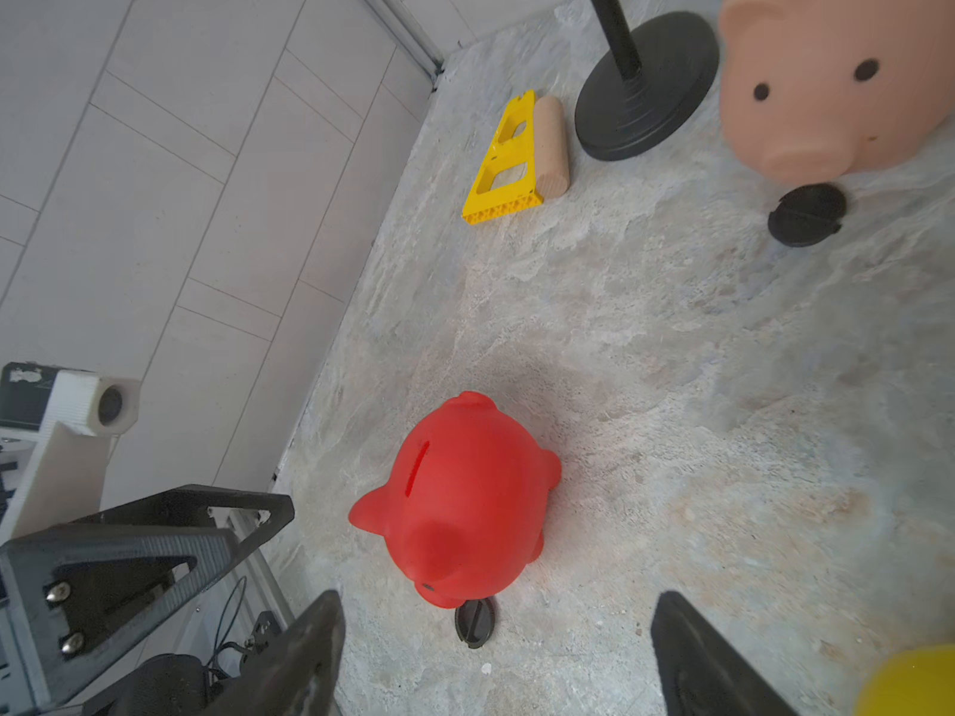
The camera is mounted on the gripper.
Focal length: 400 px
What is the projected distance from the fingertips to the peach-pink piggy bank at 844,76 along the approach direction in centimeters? 14.5cm
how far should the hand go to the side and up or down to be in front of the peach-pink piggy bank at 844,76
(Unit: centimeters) 14.5cm to the right and 11.9cm up
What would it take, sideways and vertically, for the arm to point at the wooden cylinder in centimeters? 4.7cm to the right and 8.3cm up
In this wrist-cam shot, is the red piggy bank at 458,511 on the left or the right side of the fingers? left
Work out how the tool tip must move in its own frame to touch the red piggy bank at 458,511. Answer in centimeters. 2.3cm to the left, 7.3cm down and 10.6cm forward
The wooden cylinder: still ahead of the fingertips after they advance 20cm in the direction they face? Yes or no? yes
